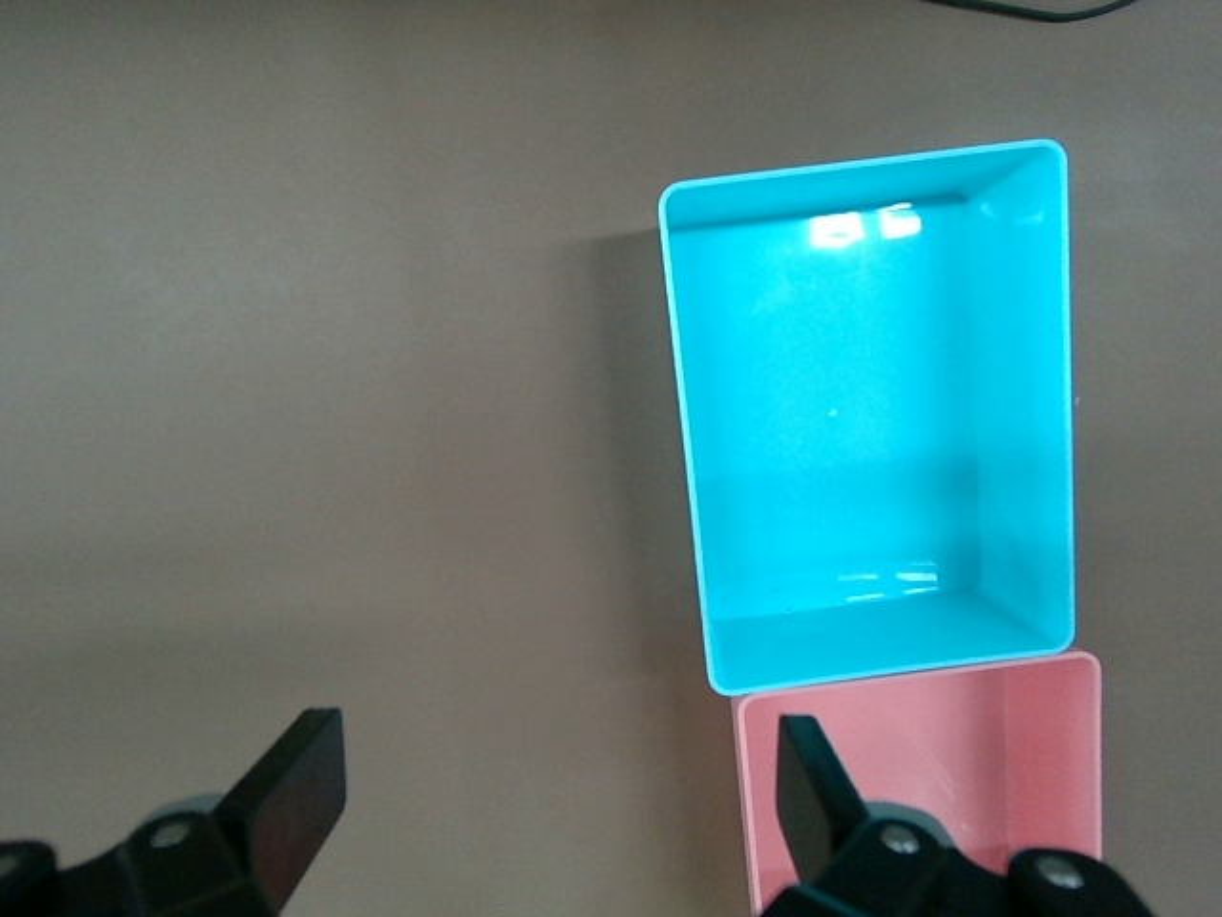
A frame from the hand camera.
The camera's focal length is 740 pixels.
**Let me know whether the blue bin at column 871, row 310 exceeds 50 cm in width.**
No

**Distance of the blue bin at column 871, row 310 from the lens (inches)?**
21.3 in

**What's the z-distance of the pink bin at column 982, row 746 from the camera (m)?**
0.596 m

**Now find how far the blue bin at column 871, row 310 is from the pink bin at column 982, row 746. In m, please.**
0.364 m

